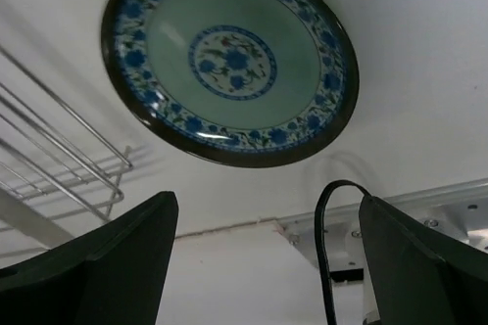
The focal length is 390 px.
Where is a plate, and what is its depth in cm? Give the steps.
Location: (227, 56)
Edges: (105, 11), (354, 104)
Apparent span = sqrt((354 - 105)^2 + (104 - 11)^2) = 266 px
True span ≈ 14.6 cm
Distance from the camera = focal length * true span / apparent span = 390 * 14.6 / 266 = 21.4 cm
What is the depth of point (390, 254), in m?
0.11
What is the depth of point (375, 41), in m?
0.21
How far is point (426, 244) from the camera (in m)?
0.09
